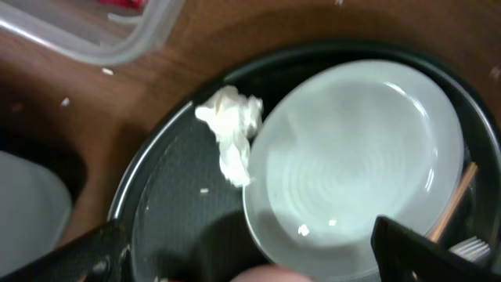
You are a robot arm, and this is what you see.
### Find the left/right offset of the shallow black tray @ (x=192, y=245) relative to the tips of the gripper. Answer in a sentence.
Centering the tool tip on the shallow black tray calls for a sideways translation of 5 cm left.

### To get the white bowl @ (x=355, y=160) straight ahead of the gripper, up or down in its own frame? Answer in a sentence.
For pointing at the white bowl @ (x=355, y=160), the required vertical shift in the tool frame is down.

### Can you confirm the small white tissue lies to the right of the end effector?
No.

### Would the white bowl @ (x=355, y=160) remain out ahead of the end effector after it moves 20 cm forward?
No.

